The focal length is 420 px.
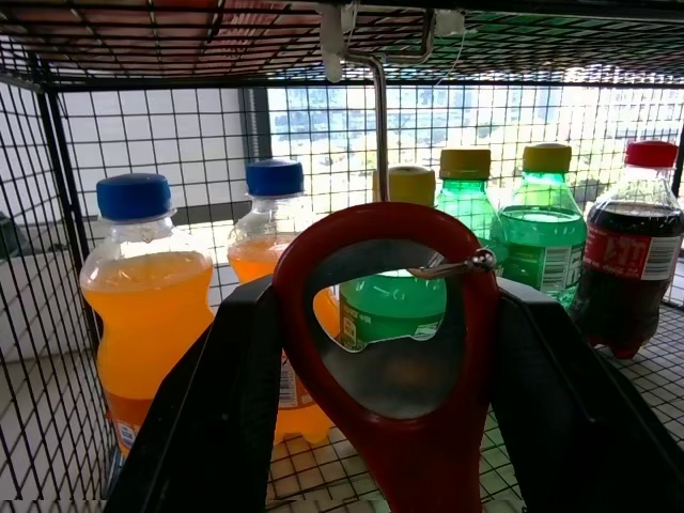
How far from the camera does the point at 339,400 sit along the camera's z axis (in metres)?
0.087

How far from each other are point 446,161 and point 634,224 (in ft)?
0.490

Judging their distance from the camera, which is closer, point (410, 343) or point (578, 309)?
point (410, 343)

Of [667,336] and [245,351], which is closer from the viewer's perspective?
[245,351]

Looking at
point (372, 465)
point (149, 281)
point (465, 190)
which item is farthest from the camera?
point (465, 190)

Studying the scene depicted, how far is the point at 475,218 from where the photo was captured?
0.261 meters

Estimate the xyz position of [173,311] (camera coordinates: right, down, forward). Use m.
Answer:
(-0.077, 0.025, 0.188)

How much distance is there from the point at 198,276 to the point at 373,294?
83 millimetres

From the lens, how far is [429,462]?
0.084 metres

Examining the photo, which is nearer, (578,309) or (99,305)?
(99,305)

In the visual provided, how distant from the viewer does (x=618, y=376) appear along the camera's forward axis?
6.4 centimetres

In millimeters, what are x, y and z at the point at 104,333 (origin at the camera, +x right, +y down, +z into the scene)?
(-117, 37, 202)

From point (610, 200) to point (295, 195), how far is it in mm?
240

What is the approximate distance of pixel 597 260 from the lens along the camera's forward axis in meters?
0.318

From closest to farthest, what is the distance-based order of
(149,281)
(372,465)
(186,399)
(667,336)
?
(186,399) → (372,465) → (149,281) → (667,336)

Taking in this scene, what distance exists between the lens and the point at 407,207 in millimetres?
81

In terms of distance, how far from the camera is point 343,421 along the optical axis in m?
0.087

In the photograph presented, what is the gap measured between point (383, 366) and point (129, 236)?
0.474 ft

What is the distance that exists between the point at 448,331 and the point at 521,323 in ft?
0.059

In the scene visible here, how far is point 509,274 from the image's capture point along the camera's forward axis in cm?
29.0

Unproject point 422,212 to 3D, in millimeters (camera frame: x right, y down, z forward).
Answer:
(15, -9, 81)

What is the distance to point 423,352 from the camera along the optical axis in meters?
0.094
